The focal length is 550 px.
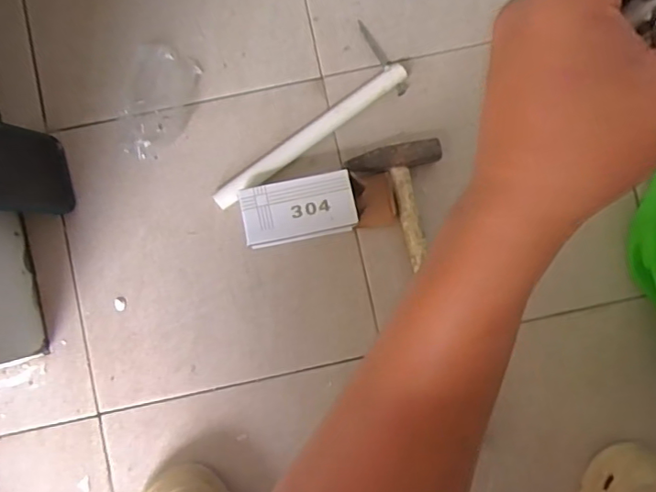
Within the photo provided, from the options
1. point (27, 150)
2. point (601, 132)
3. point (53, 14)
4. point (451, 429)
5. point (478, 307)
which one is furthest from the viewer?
point (53, 14)

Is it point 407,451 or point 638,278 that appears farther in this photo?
point 638,278

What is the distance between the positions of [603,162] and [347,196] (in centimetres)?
32.4

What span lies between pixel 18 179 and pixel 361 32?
375 millimetres

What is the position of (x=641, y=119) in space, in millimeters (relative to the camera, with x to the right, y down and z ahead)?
(116, -47, 209)

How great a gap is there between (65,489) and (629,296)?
2.011 feet

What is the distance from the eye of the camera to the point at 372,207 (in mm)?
570

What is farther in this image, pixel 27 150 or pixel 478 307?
pixel 27 150

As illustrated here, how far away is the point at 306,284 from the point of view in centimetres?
57.1

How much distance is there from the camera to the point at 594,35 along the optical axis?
0.674ft

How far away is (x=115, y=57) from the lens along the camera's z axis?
1.846 feet

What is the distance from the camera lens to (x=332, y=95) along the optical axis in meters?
0.584

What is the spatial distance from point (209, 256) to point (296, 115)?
0.175 m

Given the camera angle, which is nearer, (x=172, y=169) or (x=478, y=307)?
(x=478, y=307)

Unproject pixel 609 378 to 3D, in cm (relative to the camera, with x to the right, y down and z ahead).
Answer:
(29.0, 13.7, 58.3)

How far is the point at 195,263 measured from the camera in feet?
1.833

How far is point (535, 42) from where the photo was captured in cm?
21.4

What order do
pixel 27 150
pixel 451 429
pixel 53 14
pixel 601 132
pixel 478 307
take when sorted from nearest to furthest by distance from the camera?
pixel 601 132
pixel 478 307
pixel 451 429
pixel 27 150
pixel 53 14

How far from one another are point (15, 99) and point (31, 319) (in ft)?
0.767

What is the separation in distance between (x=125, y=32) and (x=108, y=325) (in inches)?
12.10

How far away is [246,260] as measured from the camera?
563mm

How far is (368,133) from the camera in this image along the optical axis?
58.3cm

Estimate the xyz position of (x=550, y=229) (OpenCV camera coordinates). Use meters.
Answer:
(0.088, -0.006, 0.223)
